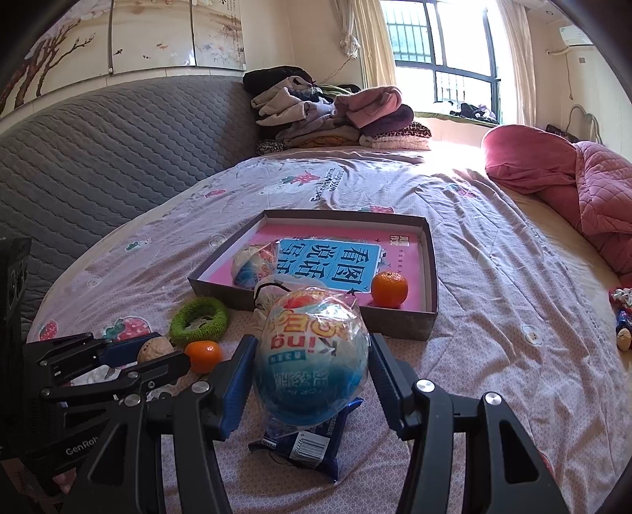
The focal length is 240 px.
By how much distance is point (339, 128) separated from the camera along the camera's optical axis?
3.784 feet

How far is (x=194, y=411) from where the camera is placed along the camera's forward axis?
0.203 ft

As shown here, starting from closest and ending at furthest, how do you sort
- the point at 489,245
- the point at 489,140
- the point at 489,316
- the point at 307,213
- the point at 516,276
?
the point at 489,316 < the point at 516,276 < the point at 489,245 < the point at 307,213 < the point at 489,140

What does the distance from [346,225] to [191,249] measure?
0.927 ft

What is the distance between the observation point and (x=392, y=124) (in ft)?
3.263

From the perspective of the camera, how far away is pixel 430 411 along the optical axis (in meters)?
0.061

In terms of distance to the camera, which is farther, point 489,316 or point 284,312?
point 489,316

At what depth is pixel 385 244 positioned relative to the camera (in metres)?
0.361

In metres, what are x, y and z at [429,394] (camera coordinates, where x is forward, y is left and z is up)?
(0.069, -0.040, -0.040)

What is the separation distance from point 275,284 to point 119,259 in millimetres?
448

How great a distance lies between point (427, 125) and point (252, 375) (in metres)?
2.947

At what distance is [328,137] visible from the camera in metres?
1.164

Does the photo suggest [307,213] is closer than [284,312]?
No

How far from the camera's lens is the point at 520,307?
215 mm

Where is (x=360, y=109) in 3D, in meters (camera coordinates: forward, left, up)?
(1.014, -0.242, 0.856)

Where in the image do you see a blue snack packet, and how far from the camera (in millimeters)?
(304,447), 134 millimeters

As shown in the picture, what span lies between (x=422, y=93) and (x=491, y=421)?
3561 mm

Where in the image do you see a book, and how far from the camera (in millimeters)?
(332, 259), 342 millimeters

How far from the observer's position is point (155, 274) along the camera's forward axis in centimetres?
36.1
